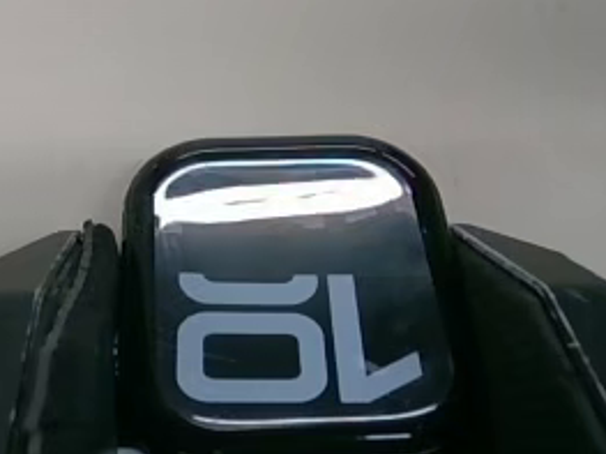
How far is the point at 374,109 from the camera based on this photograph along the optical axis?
4.78 inches

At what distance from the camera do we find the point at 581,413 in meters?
0.068

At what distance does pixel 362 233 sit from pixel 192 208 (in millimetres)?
18

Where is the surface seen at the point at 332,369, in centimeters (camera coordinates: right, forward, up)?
(0.3, 8.7, -1.3)

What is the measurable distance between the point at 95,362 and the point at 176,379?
0.033 feet

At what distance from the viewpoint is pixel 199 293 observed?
92 millimetres

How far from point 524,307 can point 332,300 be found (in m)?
0.020

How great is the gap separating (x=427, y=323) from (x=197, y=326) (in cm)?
2.2

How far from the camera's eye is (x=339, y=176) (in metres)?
0.102

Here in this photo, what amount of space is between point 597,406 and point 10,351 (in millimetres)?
43

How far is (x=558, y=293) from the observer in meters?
0.078

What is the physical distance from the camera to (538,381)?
0.249 feet

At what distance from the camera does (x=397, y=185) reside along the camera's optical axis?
0.101 m

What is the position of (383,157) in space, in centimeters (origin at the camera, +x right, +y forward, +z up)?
(0.9, 10.3, 0.8)

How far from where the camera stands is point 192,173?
10.1 centimetres

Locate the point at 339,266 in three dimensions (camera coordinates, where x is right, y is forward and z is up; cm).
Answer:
(0.3, 9.5, -0.4)

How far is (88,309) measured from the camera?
0.266ft
